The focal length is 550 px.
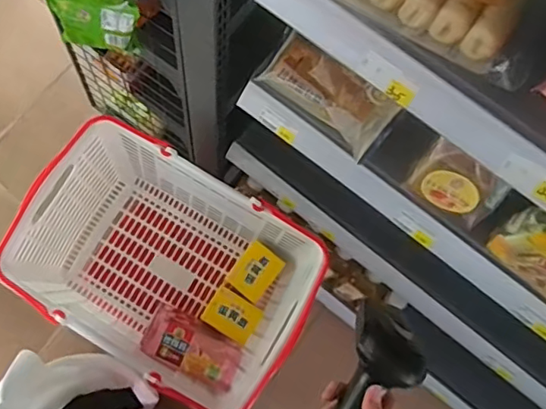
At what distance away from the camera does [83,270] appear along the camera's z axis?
3.193 feet

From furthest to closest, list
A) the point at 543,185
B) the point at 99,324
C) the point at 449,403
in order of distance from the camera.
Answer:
the point at 449,403
the point at 99,324
the point at 543,185

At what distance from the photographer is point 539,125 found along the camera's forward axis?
1.793ft

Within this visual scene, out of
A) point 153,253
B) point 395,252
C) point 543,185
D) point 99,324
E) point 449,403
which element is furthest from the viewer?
point 449,403

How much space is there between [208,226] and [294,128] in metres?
0.302

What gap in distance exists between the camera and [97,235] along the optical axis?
0.988m

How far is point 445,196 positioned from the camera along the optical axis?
71.4 cm

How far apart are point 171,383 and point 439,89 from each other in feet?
1.907

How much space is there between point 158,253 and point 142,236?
0.041 metres

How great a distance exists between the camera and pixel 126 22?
684mm

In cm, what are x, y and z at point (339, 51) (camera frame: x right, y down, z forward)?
(6.4, -15.1, 55.4)

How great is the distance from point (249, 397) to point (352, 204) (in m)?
0.511

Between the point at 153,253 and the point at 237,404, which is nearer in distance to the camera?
the point at 237,404

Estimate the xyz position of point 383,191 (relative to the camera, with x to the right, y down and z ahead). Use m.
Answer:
(0.147, -0.018, 0.775)

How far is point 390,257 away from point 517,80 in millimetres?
710

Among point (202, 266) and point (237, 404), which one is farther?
point (202, 266)

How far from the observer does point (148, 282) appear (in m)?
0.991

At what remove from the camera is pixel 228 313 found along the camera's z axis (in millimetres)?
890

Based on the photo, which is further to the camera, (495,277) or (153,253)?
(153,253)

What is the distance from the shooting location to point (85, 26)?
2.253 feet

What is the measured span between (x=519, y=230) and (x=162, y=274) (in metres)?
0.585

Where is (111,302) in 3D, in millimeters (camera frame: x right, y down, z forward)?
(-290, 177, 973)

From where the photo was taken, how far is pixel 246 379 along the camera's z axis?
2.733 ft
